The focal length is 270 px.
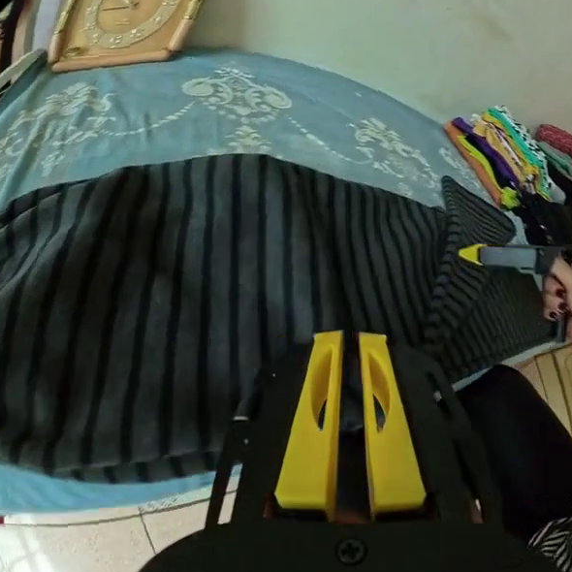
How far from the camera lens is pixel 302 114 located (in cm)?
70.3

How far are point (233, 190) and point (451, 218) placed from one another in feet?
1.842

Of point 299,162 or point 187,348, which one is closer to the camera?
point 187,348

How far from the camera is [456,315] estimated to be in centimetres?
48.3

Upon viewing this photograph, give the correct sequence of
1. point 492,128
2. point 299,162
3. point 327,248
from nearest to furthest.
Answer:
point 327,248
point 299,162
point 492,128

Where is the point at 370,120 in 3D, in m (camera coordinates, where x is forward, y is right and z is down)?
(0.842, 0.256, -0.585)

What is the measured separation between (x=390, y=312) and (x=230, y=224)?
0.283 meters

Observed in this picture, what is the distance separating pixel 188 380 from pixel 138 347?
62 millimetres

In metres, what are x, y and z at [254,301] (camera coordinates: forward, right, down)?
(0.332, -0.038, 0.018)

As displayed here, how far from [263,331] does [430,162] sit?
918mm

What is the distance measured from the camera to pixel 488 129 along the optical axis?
0.957 metres

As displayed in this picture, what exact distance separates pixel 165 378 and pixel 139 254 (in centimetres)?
14.5

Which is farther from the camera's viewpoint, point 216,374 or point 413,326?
point 413,326

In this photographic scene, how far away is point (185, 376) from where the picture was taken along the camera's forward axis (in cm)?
26.7

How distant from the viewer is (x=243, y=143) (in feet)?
1.826

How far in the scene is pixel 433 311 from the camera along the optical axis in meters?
0.463

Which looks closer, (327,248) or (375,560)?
(375,560)

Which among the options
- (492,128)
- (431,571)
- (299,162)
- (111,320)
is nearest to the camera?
(431,571)

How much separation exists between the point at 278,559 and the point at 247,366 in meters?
0.267

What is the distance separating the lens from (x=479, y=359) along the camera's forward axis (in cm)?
46.7

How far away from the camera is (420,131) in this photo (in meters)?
0.989

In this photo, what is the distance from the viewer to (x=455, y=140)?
1108 millimetres

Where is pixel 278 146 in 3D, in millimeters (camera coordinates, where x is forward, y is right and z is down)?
(589, -28, -312)
